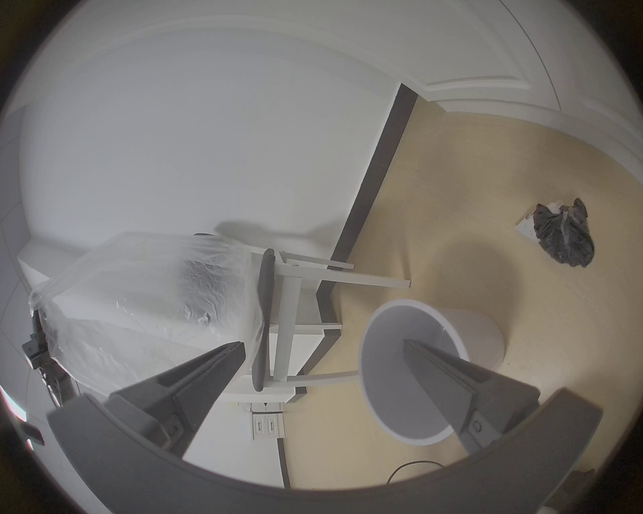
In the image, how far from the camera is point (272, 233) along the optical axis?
0.778 meters

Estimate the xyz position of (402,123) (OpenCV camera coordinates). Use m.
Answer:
(0.332, -0.554, 0.563)

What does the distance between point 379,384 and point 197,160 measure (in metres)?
0.895

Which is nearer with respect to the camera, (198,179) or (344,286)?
(198,179)

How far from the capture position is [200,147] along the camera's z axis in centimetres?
49.8

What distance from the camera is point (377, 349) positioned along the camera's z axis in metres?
0.324

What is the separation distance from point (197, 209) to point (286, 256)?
446 millimetres

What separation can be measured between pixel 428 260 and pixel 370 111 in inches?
23.22

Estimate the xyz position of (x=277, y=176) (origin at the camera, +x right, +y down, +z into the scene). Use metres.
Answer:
(-0.175, -0.318, 0.633)

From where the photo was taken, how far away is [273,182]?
64.4cm

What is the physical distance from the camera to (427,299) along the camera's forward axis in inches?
17.36

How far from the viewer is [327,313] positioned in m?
0.964

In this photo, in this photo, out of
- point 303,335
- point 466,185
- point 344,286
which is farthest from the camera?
point 344,286

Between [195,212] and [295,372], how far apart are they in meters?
1.261

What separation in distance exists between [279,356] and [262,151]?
0.683 metres

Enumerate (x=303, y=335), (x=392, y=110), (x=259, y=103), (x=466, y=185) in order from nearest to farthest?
(x=466, y=185) → (x=259, y=103) → (x=392, y=110) → (x=303, y=335)

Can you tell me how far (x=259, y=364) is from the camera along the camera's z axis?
1.216 ft

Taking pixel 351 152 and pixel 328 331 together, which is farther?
pixel 328 331

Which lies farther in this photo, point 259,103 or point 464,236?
point 259,103

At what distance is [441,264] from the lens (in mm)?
415

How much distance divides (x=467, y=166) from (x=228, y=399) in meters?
2.032

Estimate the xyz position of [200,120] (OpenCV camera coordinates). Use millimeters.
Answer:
(-440, -495, 437)

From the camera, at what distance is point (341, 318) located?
2.953ft
